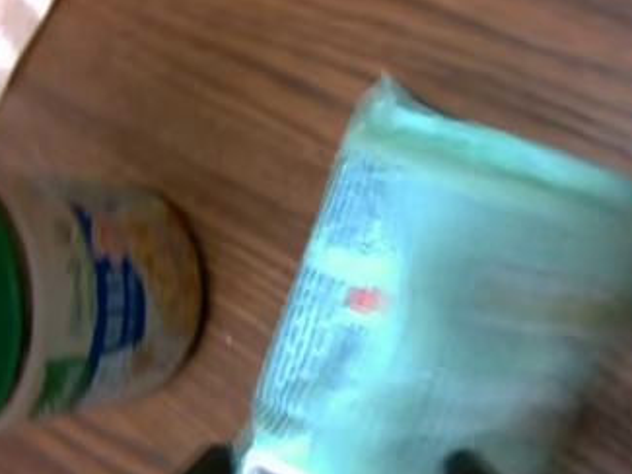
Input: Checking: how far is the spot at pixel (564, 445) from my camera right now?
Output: 14 cm from the camera.
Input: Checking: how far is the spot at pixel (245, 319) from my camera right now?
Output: 18 cm from the camera.
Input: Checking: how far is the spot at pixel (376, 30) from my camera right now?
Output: 16 cm from the camera.
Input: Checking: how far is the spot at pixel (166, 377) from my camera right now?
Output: 19 cm from the camera.
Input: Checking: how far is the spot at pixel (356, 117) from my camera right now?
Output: 17 cm from the camera.
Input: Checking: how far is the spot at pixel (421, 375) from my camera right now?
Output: 11 cm from the camera.
